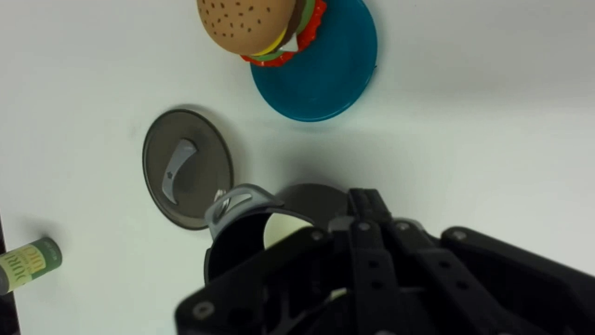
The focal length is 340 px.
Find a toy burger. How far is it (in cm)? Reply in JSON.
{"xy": [263, 29], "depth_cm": 19.7}
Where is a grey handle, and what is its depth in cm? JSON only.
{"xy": [184, 150], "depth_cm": 31.0}
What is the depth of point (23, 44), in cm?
36.2
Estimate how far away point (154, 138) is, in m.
0.32
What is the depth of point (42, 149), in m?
0.39
